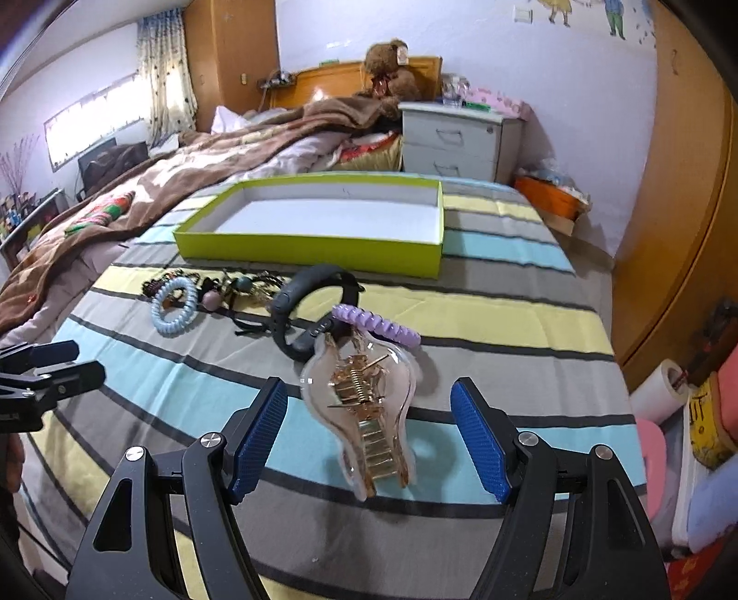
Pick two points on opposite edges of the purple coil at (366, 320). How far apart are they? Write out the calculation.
True size ≈ 5.1 cm
Endpoints: (333, 306), (420, 344)
Apparent size = √((420 − 333)² + (344 − 306)²) = 95 px
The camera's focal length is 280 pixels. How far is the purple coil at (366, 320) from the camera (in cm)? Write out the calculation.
Depth = focal length × true size / apparent size = 280 × 5.1 / 95 = 15.0 cm
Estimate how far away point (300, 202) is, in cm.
33.9
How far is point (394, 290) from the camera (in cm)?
21.5
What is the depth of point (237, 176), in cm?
63.4
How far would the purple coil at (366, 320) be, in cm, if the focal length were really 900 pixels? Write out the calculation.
Depth = focal length × true size / apparent size = 900 × 5.1 / 95 = 48.3 cm
